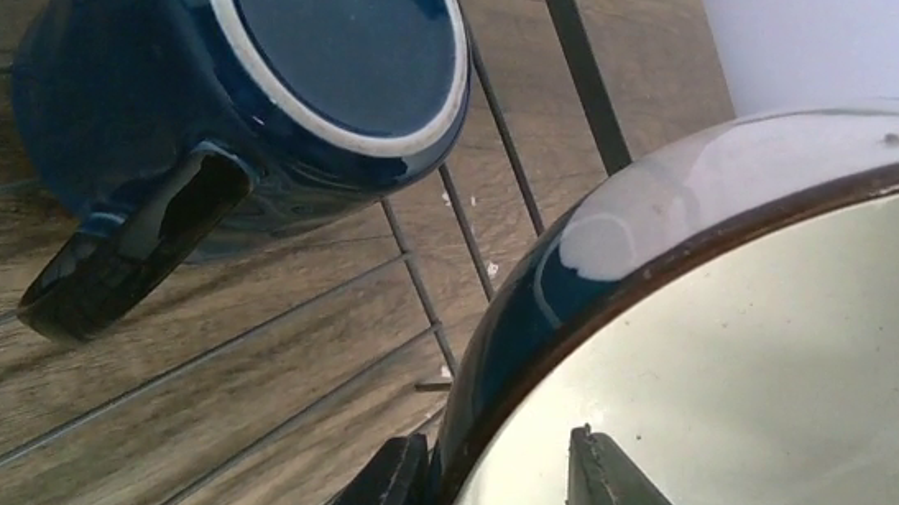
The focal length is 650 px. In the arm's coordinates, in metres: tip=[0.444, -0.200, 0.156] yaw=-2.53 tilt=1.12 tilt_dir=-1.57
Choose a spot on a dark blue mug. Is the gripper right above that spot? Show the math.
Dark blue mug: at (244, 69)
Spot straight below the gripper: (119, 489)
Offset right in the picture ≈ -0.034 m (measured parallel to the ground, though from here the point appears right of the landing spot)
Offset up in the picture ≈ 0.070 m
Picture right, in the arm's axes = (cos(yaw), sin(yaw)) = (cos(-2.53), sin(-2.53)) = (-0.819, -0.574)
Picture up, in the arm's axes = (-sin(yaw), cos(yaw)) = (0.574, -0.819)
Move = offset right × picture right + offset up × picture up = -0.034 × (-0.819, -0.574) + 0.070 × (0.574, -0.819) = (0.068, -0.038) m
New position = tip + move = (0.444, -0.200) + (0.068, -0.038) = (0.512, -0.238) m
Distance to move = √(0.068² + (-0.038)²) = 0.078 m
Lined up (within 0.02 m)? 0.078 ≥ 0.02, so no
